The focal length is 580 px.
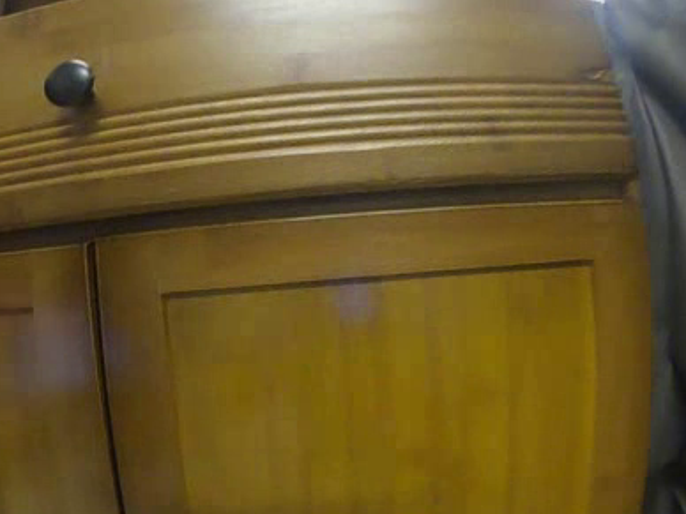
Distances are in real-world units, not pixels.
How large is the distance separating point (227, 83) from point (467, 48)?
12.3 cm

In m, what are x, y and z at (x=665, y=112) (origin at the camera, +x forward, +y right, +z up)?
(0.886, 0.598, 0.309)

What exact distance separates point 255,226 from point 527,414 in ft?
0.548

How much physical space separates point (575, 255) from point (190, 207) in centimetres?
18.9

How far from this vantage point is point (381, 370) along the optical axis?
259 mm

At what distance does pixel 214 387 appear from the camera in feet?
0.842

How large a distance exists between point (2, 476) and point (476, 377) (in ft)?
0.849

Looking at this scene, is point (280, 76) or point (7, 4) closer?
point (280, 76)

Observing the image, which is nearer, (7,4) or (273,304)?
(273,304)

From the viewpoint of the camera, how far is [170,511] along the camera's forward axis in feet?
0.825

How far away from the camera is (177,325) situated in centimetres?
25.8

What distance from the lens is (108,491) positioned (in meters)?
0.249

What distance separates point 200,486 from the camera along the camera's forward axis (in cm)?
25.3

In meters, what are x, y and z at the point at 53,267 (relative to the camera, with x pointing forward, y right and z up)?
(0.257, -0.144, -0.004)

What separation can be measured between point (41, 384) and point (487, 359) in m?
0.223

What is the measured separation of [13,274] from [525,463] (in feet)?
0.932

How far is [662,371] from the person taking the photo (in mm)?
868

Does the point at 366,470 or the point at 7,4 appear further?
the point at 7,4

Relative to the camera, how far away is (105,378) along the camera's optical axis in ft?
0.838

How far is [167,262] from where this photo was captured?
0.854 feet

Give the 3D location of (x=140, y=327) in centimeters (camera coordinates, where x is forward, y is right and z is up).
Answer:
(25.8, -9.7, -3.8)
